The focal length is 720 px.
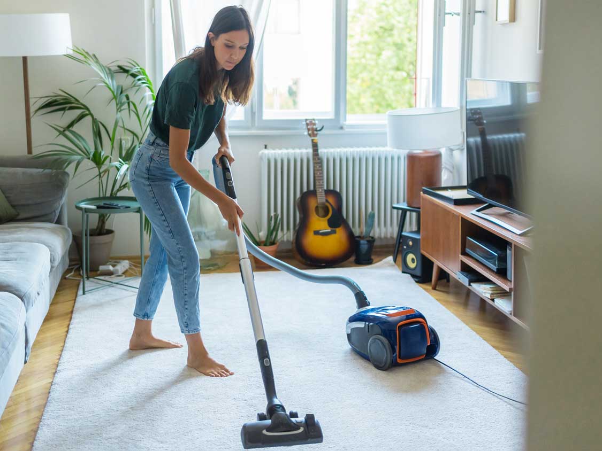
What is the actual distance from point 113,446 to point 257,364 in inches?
32.0

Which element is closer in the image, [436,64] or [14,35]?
[14,35]

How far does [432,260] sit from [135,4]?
2.39m

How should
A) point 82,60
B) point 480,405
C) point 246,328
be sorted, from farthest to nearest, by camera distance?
1. point 82,60
2. point 246,328
3. point 480,405

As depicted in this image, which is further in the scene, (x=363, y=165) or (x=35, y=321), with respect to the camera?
(x=363, y=165)

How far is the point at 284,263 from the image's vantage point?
125 inches

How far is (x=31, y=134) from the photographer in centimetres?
449

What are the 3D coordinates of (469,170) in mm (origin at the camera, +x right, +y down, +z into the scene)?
(885, -288, 3782)

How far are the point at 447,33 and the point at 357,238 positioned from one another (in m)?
1.46

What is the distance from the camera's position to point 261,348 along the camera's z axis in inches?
88.4

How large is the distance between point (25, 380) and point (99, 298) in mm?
1040

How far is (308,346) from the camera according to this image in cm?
319

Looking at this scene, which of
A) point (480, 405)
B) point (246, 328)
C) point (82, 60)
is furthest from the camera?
point (82, 60)

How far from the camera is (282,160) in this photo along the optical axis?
480 cm

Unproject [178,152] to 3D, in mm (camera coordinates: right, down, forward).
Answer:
(-410, -246, 2446)

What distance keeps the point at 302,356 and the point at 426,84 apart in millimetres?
2547

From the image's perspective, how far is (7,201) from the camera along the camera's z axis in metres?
3.97

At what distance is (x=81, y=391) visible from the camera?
2.73m

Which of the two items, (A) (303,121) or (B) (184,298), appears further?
(A) (303,121)

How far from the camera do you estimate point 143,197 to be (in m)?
2.71

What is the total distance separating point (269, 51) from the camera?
4.90m

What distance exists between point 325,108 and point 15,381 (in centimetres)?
306

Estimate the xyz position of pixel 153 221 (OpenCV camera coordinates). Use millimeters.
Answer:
(-551, -15, 2722)
